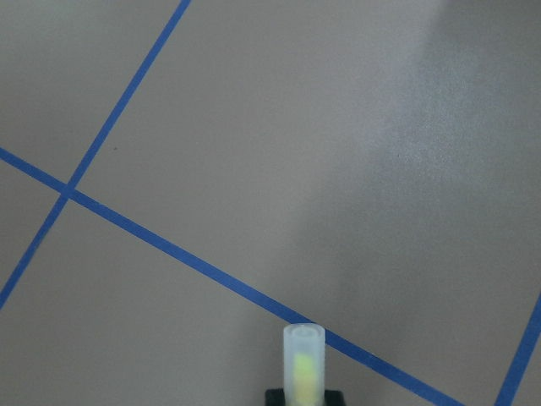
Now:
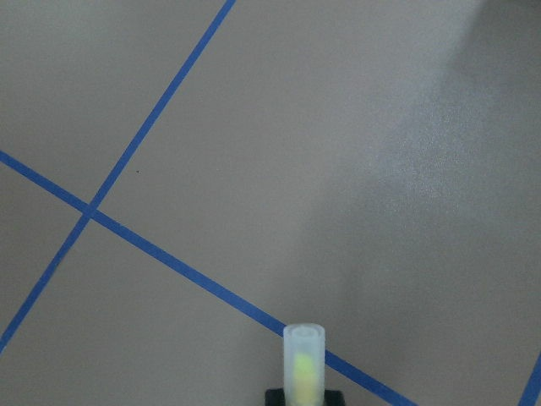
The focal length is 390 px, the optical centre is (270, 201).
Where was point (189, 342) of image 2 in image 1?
[175, 319]
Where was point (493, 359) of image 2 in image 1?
[483, 321]
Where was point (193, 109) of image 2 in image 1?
[170, 82]
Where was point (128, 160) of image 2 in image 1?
[105, 137]
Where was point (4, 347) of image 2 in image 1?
out of view
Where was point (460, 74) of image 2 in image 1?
[444, 34]
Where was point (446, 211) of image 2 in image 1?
[433, 175]
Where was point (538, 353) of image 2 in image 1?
[528, 313]
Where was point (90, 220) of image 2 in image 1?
[69, 200]
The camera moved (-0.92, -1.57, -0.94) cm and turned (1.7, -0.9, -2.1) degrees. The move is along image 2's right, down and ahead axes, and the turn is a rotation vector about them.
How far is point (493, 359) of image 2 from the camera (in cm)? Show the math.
Same point in image 1: (483, 321)
Lens distortion: small
With the camera's turn undone = (483, 321) rotated by (-1.7, 0.9, 2.1) degrees = (488, 343)
Shift in y = 343 - 359 = -16 px
Pixels from centre = 343 - 201 = 142 px
Depth = (focal length × move down - pixels from centre × move ahead) / shift = (390 × (-1.57) - 142 × (-0.94)) / (-16) = (-612.3 - (-133.48)) / (-16) = -478.82 / (-16) = 29.9 cm
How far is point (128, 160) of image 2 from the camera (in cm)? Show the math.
Same point in image 1: (105, 137)
Lens distortion: small
With the camera's turn undone = (105, 137) rotated by (-1.7, 0.9, 2.1) degrees = (115, 143)
Shift in y = 143 - 160 = -17 px
Pixels from centre = 143 - 201 = -58 px
Depth = (focal length × move down - pixels from centre × move ahead) / shift = (390 × (-1.57) - (-58) × (-0.94)) / (-17) = (-612.3 - 54.52) / (-17) = -666.82 / (-17) = 39.2 cm
